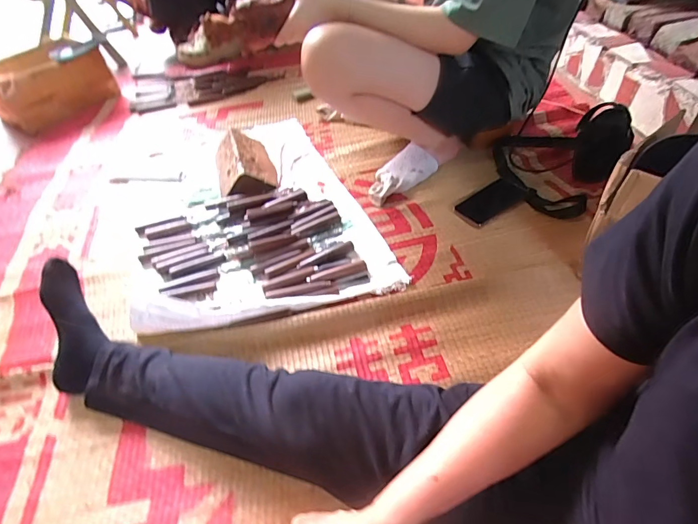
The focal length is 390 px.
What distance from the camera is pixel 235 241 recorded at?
795mm

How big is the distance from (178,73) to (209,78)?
0.133m

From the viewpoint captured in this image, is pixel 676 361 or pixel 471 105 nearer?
pixel 676 361

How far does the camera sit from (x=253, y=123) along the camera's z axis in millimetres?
1089

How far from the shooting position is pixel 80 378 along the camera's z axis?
58.2cm

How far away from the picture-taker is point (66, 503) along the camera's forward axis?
19.91 inches

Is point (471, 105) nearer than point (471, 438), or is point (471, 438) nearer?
point (471, 438)

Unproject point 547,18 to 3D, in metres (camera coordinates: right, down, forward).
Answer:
(0.354, -0.435, 0.698)

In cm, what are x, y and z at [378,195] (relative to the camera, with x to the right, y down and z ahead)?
(6.4, -14.6, 85.4)

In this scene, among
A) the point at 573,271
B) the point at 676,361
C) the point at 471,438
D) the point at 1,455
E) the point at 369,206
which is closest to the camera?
the point at 676,361

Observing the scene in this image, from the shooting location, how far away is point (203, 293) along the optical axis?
0.712 m

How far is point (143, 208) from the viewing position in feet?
2.876

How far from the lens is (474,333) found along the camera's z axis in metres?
0.636

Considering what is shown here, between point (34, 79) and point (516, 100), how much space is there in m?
1.190

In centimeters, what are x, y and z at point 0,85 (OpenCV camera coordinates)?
(-89.5, -45.5, 100.3)

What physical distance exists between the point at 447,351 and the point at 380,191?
1.270ft

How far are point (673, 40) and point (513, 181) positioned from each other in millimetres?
548

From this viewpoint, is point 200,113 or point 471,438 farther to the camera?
point 200,113

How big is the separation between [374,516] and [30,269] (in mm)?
809

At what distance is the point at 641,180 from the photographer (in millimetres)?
542

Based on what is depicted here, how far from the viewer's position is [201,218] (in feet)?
2.776

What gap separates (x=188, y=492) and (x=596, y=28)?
1.410 metres

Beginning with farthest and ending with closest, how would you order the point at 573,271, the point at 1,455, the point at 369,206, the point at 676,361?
the point at 369,206 → the point at 573,271 → the point at 1,455 → the point at 676,361
